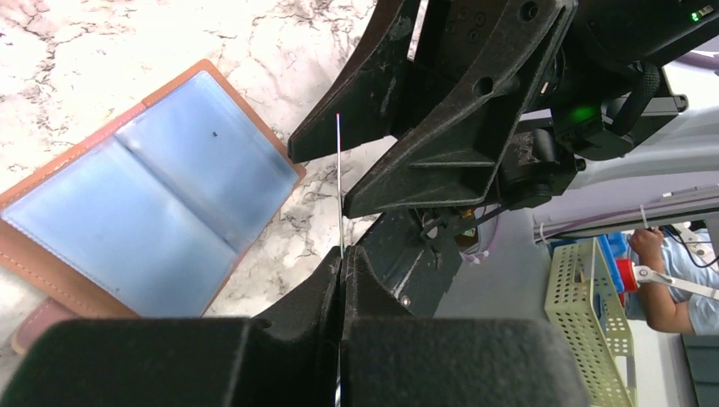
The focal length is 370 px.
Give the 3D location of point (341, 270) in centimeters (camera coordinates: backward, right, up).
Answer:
(-11.3, -0.7, -1.9)

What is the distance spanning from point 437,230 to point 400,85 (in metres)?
0.23

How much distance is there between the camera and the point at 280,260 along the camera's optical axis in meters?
0.26

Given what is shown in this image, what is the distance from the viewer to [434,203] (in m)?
0.19

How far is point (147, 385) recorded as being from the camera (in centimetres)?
3.0

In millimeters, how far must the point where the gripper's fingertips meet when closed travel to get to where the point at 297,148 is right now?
72

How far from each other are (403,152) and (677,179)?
0.65 m

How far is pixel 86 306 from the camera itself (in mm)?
166

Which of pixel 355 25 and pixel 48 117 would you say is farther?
pixel 355 25

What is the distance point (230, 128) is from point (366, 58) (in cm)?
10.2

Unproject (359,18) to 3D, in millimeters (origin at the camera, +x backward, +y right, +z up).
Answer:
(-408, -4, 212)

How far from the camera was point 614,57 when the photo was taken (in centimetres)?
20.5

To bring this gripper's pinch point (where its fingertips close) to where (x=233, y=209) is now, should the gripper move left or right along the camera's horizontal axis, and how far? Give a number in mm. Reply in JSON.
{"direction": "left", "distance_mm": 74}

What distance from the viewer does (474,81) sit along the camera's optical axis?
0.519 feet

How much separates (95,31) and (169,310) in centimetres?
15.5

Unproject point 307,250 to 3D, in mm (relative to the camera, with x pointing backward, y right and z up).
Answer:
(-280, -42, -32)

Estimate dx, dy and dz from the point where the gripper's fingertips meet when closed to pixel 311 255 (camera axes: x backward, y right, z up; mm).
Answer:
(-133, -32, -18)

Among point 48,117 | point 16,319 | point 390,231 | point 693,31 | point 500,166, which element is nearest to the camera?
point 16,319

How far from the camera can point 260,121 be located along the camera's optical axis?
0.852 feet

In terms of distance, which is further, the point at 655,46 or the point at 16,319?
the point at 655,46

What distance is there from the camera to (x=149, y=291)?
0.589 ft

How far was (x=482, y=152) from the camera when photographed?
18.6 centimetres

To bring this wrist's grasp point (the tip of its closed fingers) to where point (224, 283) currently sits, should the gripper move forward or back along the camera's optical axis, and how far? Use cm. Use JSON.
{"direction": "forward", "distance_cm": 7.1}

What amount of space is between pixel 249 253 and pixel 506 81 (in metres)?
0.18

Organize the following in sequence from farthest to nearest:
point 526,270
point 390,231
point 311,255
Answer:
point 526,270 > point 390,231 > point 311,255

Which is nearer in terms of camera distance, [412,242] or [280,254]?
[280,254]
